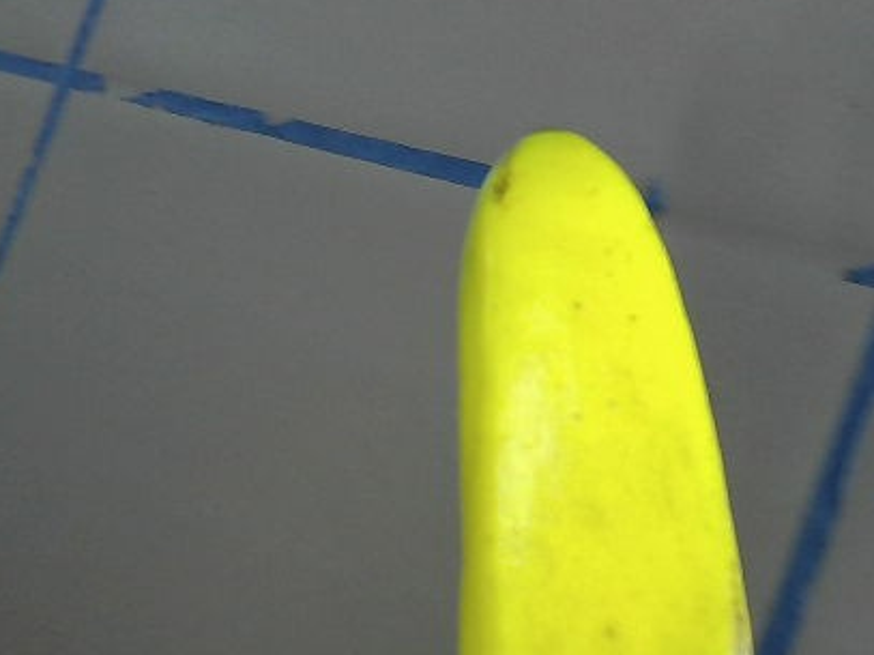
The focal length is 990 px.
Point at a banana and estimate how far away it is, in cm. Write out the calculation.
Position in the image: (606, 630)
Endpoints: (465, 547), (733, 534)
Size in the image = sqrt((733 - 465)^2 + (547 - 534)^2) = 268 px
Real size: about 4.2 cm
Distance from the camera = focal length * real size / size in the image = 990 * 4.2 / 268 = 15.5 cm
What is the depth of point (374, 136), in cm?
40.7
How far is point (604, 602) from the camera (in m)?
0.145
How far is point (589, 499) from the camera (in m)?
0.149
